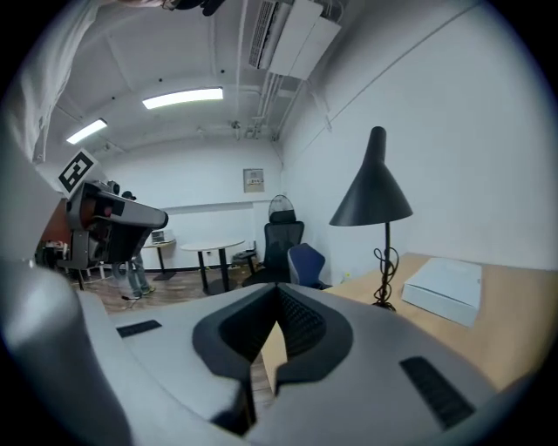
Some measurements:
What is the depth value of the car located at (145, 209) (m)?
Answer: Not visible.
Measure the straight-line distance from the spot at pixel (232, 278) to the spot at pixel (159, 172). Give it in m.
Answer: 2.7
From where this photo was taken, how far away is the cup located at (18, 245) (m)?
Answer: No cup in this image.
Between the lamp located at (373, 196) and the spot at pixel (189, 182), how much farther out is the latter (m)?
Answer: 2.2
